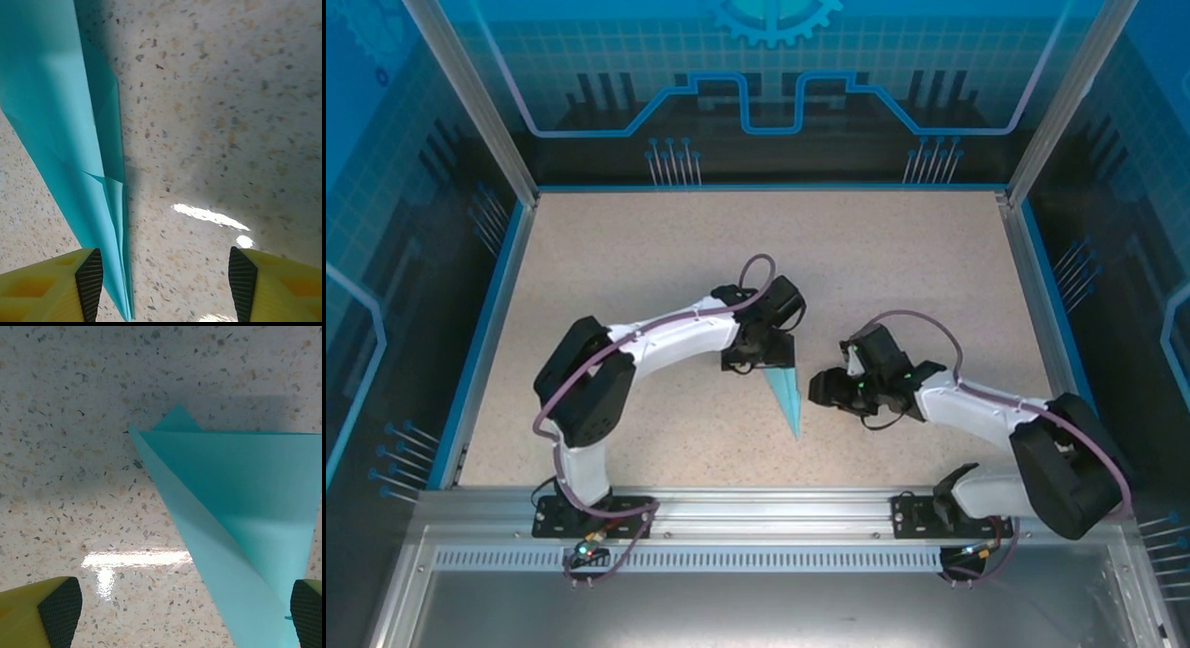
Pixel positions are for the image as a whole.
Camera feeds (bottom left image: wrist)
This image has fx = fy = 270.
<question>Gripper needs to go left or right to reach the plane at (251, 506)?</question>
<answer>right</answer>
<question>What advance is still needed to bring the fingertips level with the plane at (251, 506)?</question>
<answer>approximately 4.1 cm</answer>
